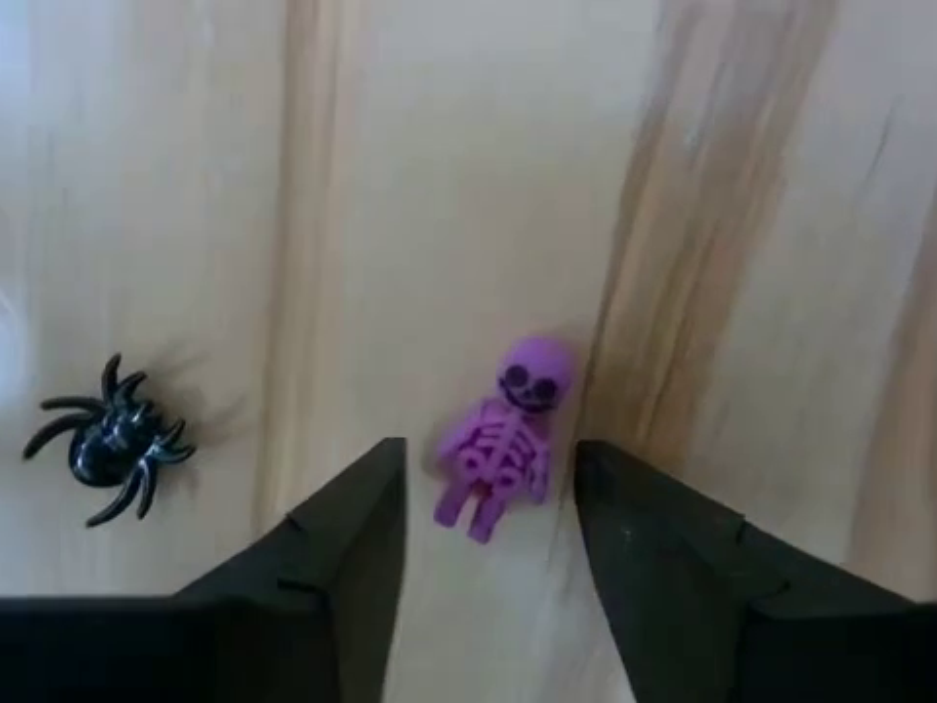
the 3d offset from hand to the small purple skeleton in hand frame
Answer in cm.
0.1 cm to the left, then 0.7 cm up, then 0.7 cm back

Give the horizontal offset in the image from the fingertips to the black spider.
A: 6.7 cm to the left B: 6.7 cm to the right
A

